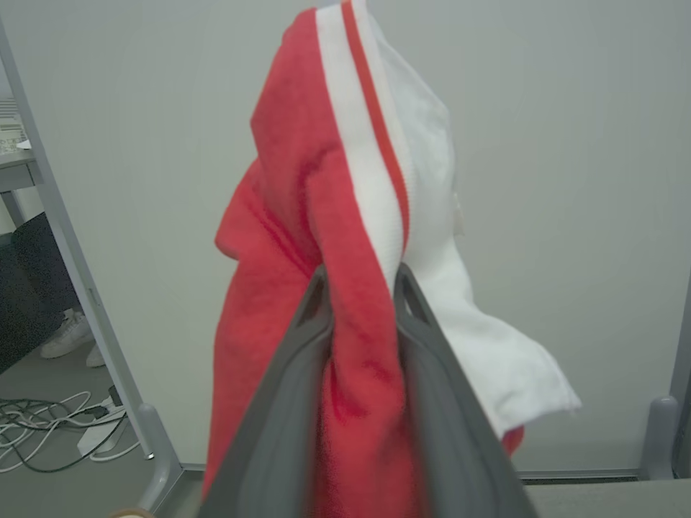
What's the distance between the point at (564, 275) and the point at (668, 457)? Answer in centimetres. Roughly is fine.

Approximately 39 centimetres.

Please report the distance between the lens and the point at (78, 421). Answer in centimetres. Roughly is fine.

Approximately 109 centimetres.

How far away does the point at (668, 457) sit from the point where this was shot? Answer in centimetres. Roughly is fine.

Approximately 54 centimetres.

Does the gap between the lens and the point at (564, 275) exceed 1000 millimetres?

No.

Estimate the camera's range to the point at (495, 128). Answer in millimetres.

Approximately 433 millimetres.

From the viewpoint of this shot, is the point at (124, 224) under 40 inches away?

Yes.

